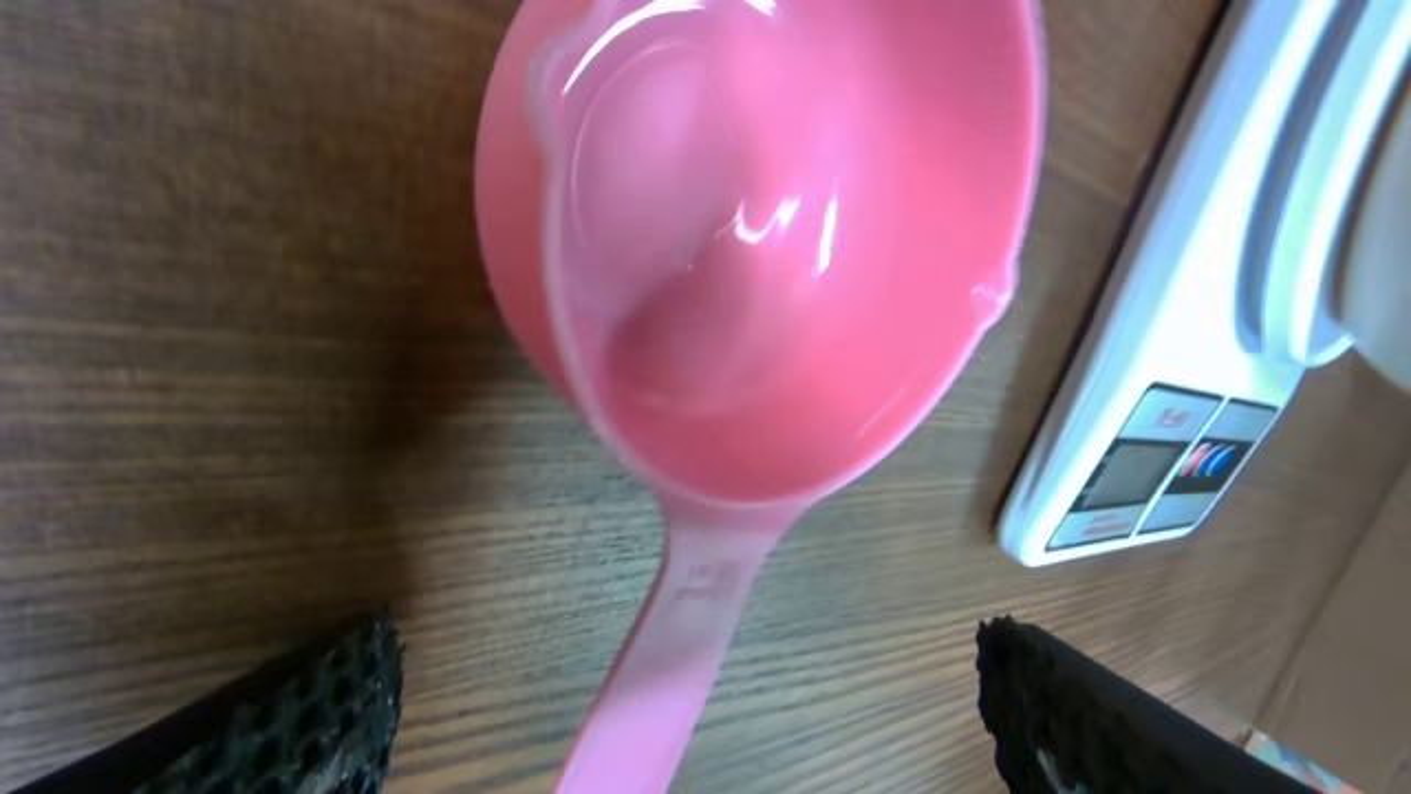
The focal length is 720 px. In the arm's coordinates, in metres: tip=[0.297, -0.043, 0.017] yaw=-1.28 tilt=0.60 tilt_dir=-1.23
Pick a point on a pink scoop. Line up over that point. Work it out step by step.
Pink scoop: at (785, 140)
Going straight down, the gripper lands at: (700, 651)
Gap right in the picture ≈ 0.031 m
Gap up in the picture ≈ 0.062 m
Picture right, in the arm's axes = (cos(yaw), sin(yaw)) = (cos(-1.28), sin(-1.28)) = (0.287, -0.958)
Picture up, in the arm's axes = (-sin(yaw), cos(yaw)) = (0.958, 0.287)
Move = gap right × picture right + gap up × picture up = 0.031 × (0.287, -0.958) + 0.062 × (0.958, 0.287) = (0.068, -0.012) m
New position = tip + move = (0.297, -0.043) + (0.068, -0.012) = (0.365, -0.055) m
Length of the move = √(0.068² + (-0.012)²) = 0.069 m
Lined up before the move (within 0.02 m)? 0.069 ≥ 0.02, so no
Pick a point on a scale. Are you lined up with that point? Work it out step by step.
Scale: at (1218, 323)
Going straight down, the gripper lands at: (700, 651)
Gap right in the picture ≈ 0.179 m
Gap up in the picture ≈ 0.011 m
Picture right, in the arm's axes = (cos(yaw), sin(yaw)) = (cos(-1.28), sin(-1.28)) = (0.287, -0.958)
Picture up, in the arm's axes = (-sin(yaw), cos(yaw)) = (0.958, 0.287)
Move = gap right × picture right + gap up × picture up = 0.179 × (0.287, -0.958) + 0.011 × (0.958, 0.287) = (0.062, -0.168) m
New position = tip + move = (0.297, -0.043) + (0.062, -0.168) = (0.359, -0.211) m
Length of the move = √(0.062² + (-0.168)²) = 0.179 m
Lined up (within 0.02 m)? 0.179 ≥ 0.02, so no
